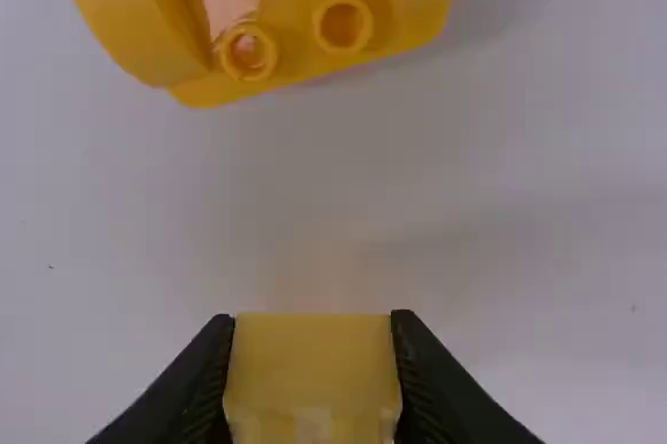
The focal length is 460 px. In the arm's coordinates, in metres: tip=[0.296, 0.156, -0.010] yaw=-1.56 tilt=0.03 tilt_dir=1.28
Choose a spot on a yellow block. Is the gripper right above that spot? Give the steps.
Yellow block: pixel (313, 369)
Where the gripper would land: (316, 337)
Offset right in the image ≈ -0.001 m
Offset up in the image ≈ 0.004 m
Image right, in the arm's axes = (cos(yaw), sin(yaw)) = (cos(-1.56), sin(-1.56)) = (0.011, -1.000)
Image up, in the arm's axes = (-sin(yaw), cos(yaw)) = (1.000, 0.011)
Move = offset right * image right + offset up * image up = -0.001 * (0.011, -1.000) + 0.004 * (1.000, 0.011) = (0.004, 0.001) m
Goal = tip + move = (0.296, 0.156) + (0.004, 0.001) = (0.300, 0.157) m
Length of the move = sqrt(0.004^2 + 0.001^2) = 0.004 m
Lined up (within 0.02 m)? 0.004 < 0.02, so yes
